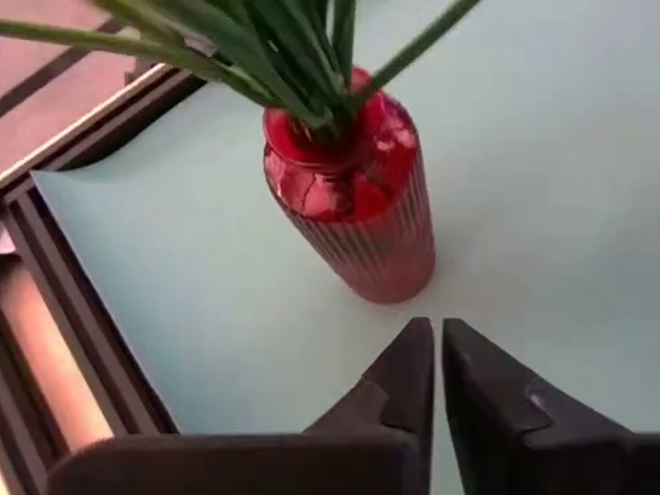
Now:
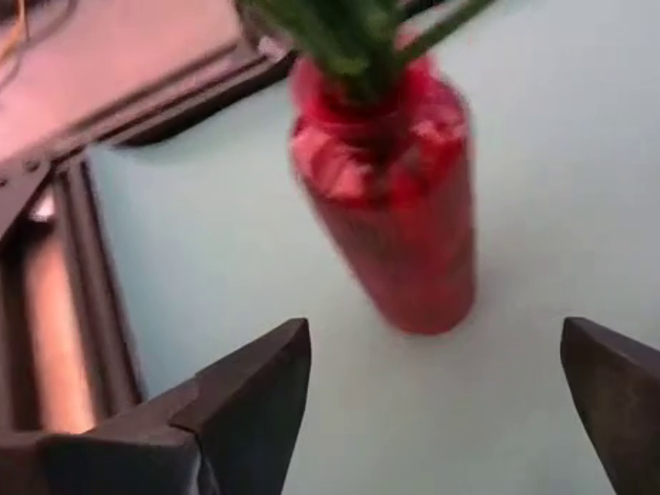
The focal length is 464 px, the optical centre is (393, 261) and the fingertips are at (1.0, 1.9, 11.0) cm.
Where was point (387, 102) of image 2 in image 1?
[349, 136]
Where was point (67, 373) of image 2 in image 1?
[75, 393]
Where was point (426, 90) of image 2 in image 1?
[382, 117]
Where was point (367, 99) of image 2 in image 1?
[332, 137]
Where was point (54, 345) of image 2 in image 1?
[53, 370]
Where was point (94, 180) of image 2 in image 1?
[48, 205]
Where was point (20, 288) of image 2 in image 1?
[1, 325]
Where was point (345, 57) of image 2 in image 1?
[315, 116]
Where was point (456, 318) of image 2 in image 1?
[420, 286]
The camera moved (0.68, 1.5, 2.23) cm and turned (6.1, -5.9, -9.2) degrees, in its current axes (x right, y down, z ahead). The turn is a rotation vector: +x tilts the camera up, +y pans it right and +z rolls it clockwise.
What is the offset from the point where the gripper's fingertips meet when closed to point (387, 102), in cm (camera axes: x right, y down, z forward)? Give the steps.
Match in image 1: (349, 136)
Lens distortion: small
With the camera's turn undone = (349, 136) rotated by (-6.1, 5.9, 9.2) degrees = (413, 186)
Shift in y = 186 − 102 = 84 px
Pixels from centre = 186 − 261 = -75 px
Depth = (focal length × move down − pixels from centre × move ahead) / shift = (464 × 1.5 − (-75) × 2.23) / 84 = (696 − (-167.25)) / 84 = 863.25 / 84 = 10.3 cm
Right of the camera = (x − centre x) × depth / focal length = (387 − 393) × 10.3 / 464 = -0.1 cm
Down from the camera = (y − centre y) × depth / focal length = (102 − 261) × 10.3 / 464 = -3.5 cm
Offset = (right, down, depth) − fingertips = (-0.1, -3.5, 10.3) − (1.0, 1.9, 11.0) = (-1.1, -5.4, -0.7) cm
If I closed now, would that point be between the fingertips? no
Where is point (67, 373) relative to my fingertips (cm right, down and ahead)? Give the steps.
Match in image 1: (75, 393)
Lens distortion: small
With the camera's turn undone = (75, 393) rotated by (-6.1, 5.9, 9.2) degrees = (113, 390)
Shift in x = 113 − 67 = 46 px
Pixels from centre = 113 − 393 = -280 px
Depth = (focal length × move right − pixels from centre × move ahead) / shift = (464 × 0.68 − (-280) × 2.23) / 46 = (315.52 − (-624.4)) / 46 = 939.92 / 46 = 20.4 cm
Right of the camera ≈ -14.6 cm
Down from the camera ≈ 5.0 cm
Offset = (right, down, depth) − fingertips = (-14.6, 5.0, 20.4) − (1.0, 1.9, 11.0) = (-15.6, 3.1, 9.4) cm
If I closed now, would that point be between the fingertips? no
